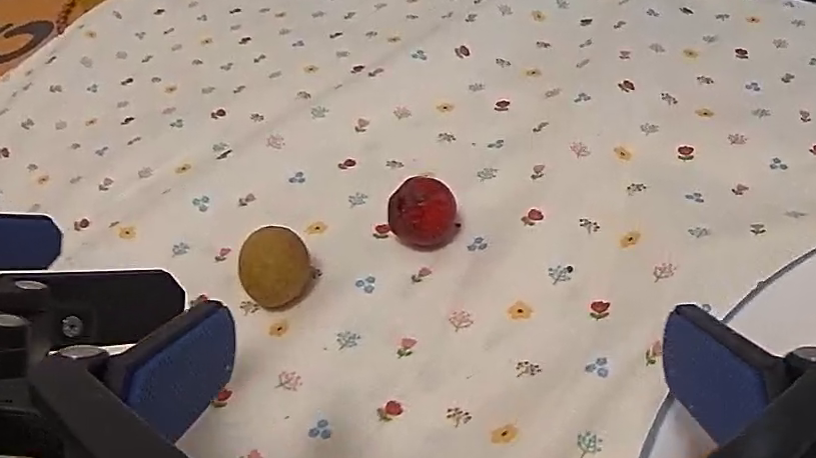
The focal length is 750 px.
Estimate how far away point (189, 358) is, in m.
0.109
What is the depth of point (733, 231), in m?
0.240
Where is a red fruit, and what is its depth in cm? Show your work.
Position in the image: (424, 210)
Edge pixels: (422, 177), (422, 248)
Size in the image = 248 - 177 = 71 px
Actual size ~ 2.5 cm
Depth = focal length * actual size / size in the image = 750 * 2.5 / 71 = 26.4 cm
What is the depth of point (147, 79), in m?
0.397
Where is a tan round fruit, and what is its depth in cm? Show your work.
Position in the image: (273, 259)
Edge pixels: (246, 238), (302, 294)
Size in the image = sqrt((302 - 246)**2 + (294 - 238)**2) = 79 px
Actual size ~ 2.7 cm
Depth = focal length * actual size / size in the image = 750 * 2.7 / 79 = 25.6 cm
